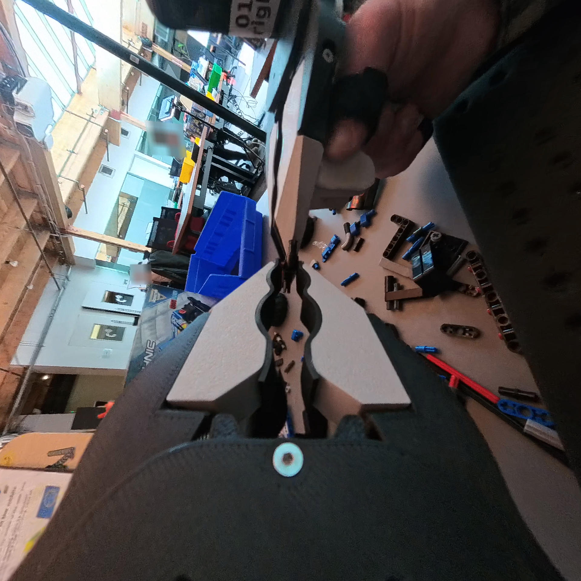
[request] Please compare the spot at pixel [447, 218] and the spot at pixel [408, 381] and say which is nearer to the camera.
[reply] spot at pixel [408, 381]
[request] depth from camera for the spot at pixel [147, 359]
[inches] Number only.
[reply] 13.1
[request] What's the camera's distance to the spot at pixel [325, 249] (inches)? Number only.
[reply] 12.7
